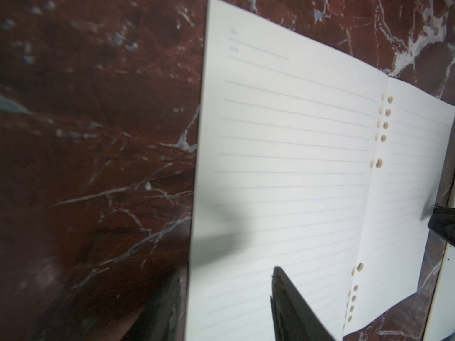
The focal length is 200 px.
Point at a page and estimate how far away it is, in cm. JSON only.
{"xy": [415, 117], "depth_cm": 18.6}
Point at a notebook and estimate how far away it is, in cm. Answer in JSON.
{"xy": [323, 139], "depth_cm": 13.2}
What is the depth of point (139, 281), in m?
0.089
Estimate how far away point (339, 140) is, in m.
0.139
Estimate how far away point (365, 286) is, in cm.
18.9
